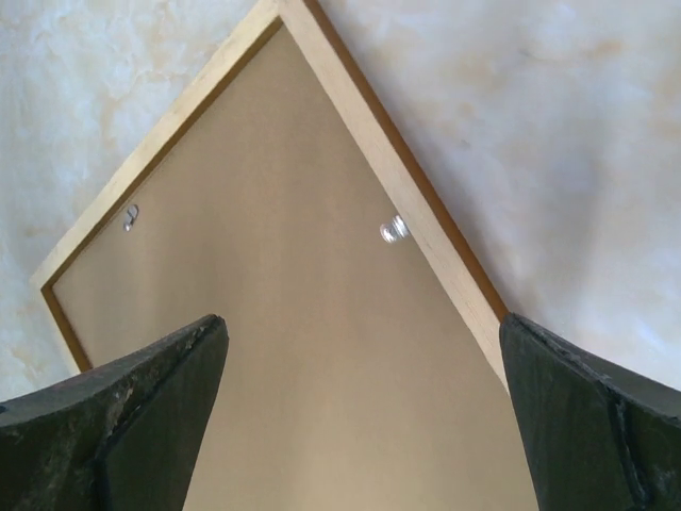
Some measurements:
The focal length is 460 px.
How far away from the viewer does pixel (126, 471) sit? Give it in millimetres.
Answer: 90 mm
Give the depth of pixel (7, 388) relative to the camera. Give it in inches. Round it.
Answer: 19 in
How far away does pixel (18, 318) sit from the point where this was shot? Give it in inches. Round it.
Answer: 18 in
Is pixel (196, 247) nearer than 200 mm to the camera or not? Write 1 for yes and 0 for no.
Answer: 0
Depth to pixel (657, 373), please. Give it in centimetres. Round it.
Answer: 19 cm
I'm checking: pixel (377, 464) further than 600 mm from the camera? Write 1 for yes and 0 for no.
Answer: 0
